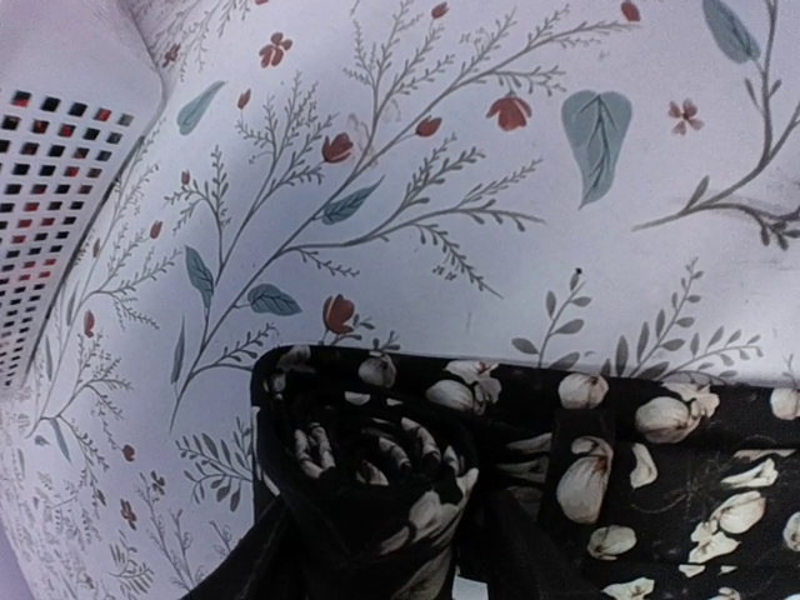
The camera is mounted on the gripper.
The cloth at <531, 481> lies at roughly 9 centimeters from the camera.
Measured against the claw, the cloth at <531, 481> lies right.
